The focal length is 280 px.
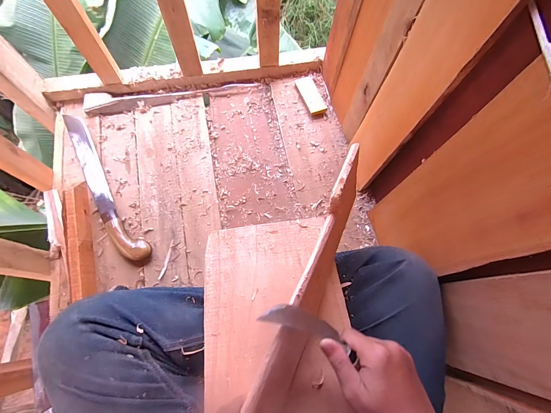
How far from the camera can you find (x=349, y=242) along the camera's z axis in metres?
0.626

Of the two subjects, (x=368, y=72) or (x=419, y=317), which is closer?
(x=419, y=317)

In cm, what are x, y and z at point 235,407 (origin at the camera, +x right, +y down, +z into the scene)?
(-3.5, 17.7, 24.7)

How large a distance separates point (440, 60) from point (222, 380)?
0.496m

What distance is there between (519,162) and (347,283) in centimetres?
25.8

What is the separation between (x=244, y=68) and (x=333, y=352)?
0.699 metres

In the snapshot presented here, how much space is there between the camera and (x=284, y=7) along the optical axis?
2260 mm

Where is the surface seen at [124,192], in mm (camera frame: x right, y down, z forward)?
(-352, -32, 656)

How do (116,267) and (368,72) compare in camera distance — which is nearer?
(368,72)

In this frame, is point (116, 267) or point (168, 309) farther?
point (116, 267)

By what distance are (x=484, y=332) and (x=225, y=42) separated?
217.2 cm

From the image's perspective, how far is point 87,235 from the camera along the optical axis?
1.849ft

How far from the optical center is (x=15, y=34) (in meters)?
1.186

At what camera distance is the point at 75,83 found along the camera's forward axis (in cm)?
70.5

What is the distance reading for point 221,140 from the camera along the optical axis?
2.333 feet

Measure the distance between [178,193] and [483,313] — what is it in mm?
604

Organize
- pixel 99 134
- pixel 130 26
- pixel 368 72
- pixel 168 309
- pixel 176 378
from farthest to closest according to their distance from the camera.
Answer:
pixel 130 26 > pixel 99 134 > pixel 368 72 > pixel 168 309 > pixel 176 378

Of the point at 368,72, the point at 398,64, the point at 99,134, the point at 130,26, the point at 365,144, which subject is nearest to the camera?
the point at 398,64

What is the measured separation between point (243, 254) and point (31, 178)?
1.701 ft

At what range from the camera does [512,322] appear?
321 millimetres

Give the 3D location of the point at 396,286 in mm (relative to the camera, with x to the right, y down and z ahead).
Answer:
(173, 115, 402)

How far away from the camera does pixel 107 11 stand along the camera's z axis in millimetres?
1150

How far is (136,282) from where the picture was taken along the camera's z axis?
1.939ft
